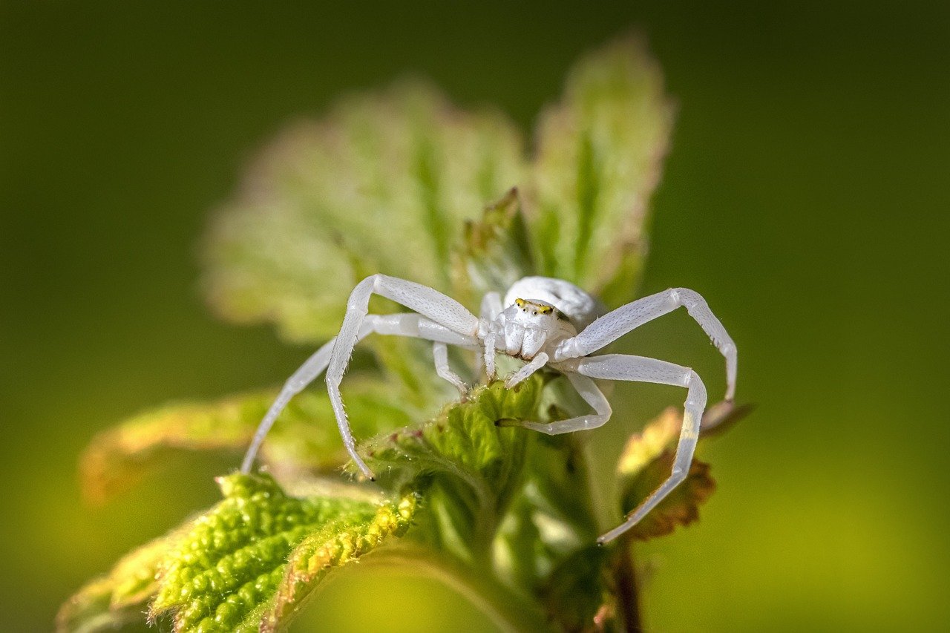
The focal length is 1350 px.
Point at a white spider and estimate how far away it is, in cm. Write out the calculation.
Pixel: (526, 339)
Edges: (321, 347), (735, 366)
Size in pixels = √((735 - 321)² + (366 - 347)²) = 414 px
True size ≈ 1.7 cm
Depth = focal length · true size / size in pixels = 1350 · 1.7 / 414 = 5.5 cm
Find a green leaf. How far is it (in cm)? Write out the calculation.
Pixel: (234, 435)
Edges: (84, 458), (406, 410)
Size in pixels = √((406 - 84)² + (458 - 410)²) = 326 px
True size ≈ 1.4 cm
Depth = focal length · true size / size in pixels = 1350 · 1.4 / 326 = 5.8 cm
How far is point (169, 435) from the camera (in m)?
0.06
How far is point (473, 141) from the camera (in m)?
0.07
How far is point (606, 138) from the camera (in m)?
0.06
